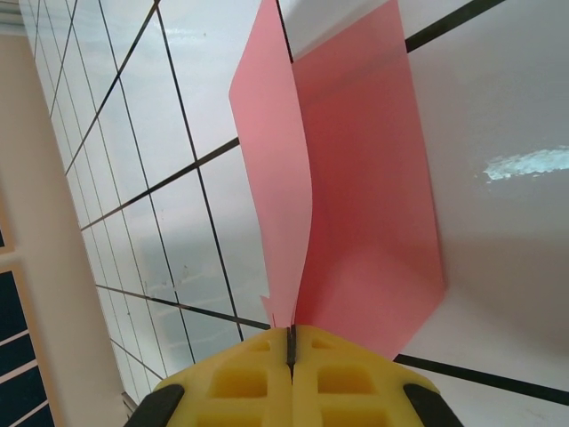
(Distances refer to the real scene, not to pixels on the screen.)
As the crow flies, pixel x=310, y=160 to pixel x=282, y=20 is 5.5 centimeters.
Seen from the camera, pixel x=239, y=111 lies at a depth of 16.9 centimeters.
Pixel x=57, y=318 has a depth from the camera of 61.0 centimeters.
